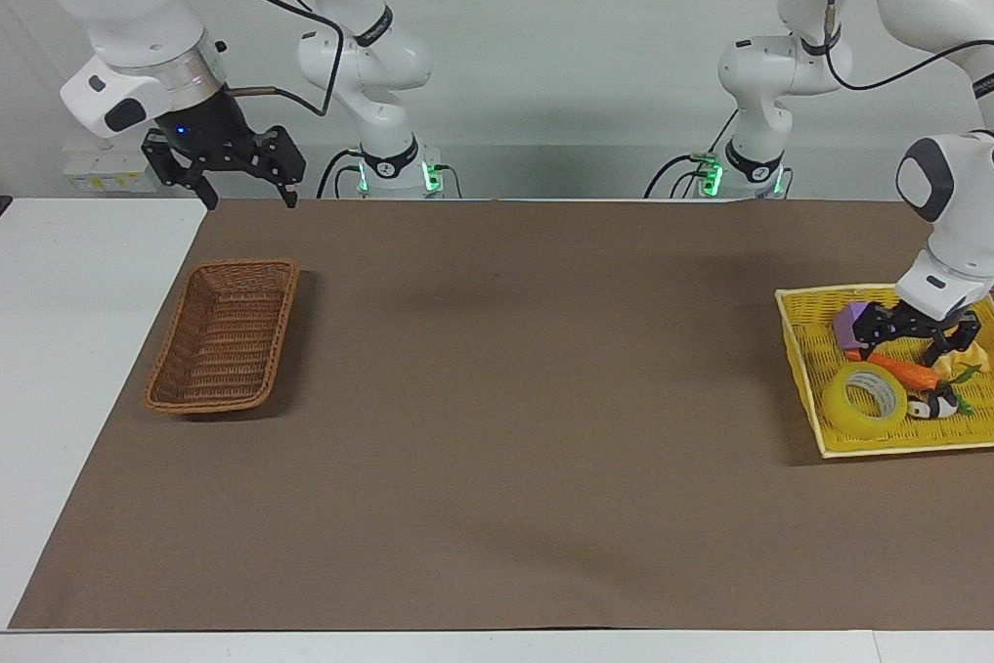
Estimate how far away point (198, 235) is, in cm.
118.3
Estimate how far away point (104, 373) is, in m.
0.992
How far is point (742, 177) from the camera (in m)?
1.330
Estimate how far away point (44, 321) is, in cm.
104.9
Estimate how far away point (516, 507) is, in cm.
87.4
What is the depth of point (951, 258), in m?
0.701
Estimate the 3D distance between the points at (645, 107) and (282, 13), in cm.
101.6
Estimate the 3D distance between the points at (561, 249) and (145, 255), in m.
0.794
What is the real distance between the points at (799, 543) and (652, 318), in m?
0.426
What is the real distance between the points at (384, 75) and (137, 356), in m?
0.649
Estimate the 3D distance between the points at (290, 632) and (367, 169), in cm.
92.2
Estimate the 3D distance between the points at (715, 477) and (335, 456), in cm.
57.7
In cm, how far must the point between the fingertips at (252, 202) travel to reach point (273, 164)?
6.7
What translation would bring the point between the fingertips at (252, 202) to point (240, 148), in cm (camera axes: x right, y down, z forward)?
3.3, -4.0, -8.9
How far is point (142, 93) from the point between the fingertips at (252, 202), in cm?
20.3
